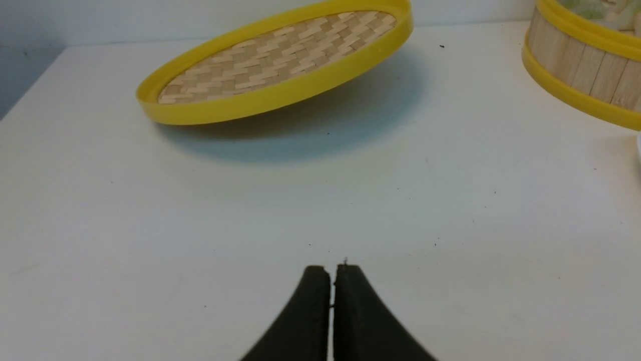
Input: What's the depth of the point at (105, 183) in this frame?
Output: From the lens, the point at (105, 183) is about 14.5 inches away.
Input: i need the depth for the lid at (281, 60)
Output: The lid at (281, 60) lies at roughly 18.2 inches from the camera.
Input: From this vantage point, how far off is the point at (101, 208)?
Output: From the viewpoint of this photo, the point at (101, 208) is 13.6 inches away.
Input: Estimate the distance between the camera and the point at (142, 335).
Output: The distance between the lens and the point at (142, 335) is 10.3 inches.
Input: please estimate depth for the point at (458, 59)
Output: As far as I can tell, the point at (458, 59) is 19.4 inches from the camera.
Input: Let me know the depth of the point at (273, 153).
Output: Looking through the camera, the point at (273, 153) is about 15.2 inches away.
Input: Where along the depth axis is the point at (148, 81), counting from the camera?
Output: The point at (148, 81) appears at a camera distance of 17.3 inches.
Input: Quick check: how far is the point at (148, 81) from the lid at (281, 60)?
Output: The 3D distance between the point at (148, 81) and the lid at (281, 60) comes to 5.2 inches.
